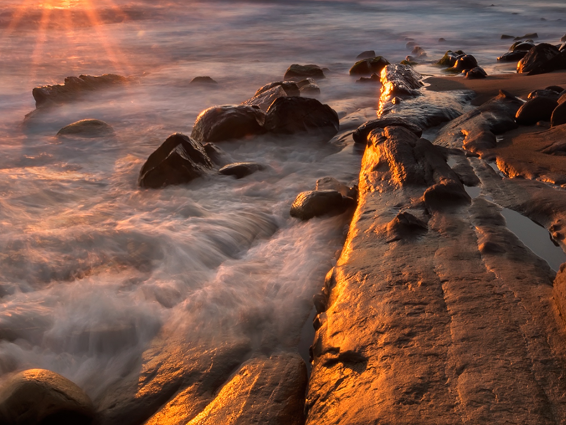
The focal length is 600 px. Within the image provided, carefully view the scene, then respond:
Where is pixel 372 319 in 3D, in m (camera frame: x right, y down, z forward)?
(0.49, 0.57, 3.23)

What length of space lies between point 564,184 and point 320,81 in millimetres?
10612

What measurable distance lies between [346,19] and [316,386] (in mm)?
34990

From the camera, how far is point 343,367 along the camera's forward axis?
294cm

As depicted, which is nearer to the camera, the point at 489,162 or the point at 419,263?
the point at 419,263

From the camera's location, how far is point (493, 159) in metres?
7.26

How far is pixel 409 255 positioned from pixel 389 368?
4.09 ft

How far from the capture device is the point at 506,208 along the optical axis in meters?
5.26

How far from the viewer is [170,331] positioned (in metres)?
4.12

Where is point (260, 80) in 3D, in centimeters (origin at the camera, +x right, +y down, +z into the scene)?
(-57, -370, 1674)

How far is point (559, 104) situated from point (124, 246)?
6.31m

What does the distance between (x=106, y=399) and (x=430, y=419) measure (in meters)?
1.91

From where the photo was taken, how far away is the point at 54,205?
7.14 meters

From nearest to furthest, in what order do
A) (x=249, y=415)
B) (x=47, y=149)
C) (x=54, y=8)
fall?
(x=249, y=415) < (x=47, y=149) < (x=54, y=8)

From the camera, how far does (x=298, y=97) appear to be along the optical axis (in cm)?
978

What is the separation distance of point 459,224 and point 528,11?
152 feet

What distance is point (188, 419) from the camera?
9.78 feet

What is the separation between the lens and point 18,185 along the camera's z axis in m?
7.83

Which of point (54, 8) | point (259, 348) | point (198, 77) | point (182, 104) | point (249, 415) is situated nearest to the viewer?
point (249, 415)

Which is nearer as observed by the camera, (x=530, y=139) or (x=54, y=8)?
(x=530, y=139)

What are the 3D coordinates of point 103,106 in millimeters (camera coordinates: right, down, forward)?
(-3828, -2305, 13018)

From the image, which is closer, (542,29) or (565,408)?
(565,408)

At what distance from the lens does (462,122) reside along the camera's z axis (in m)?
8.83
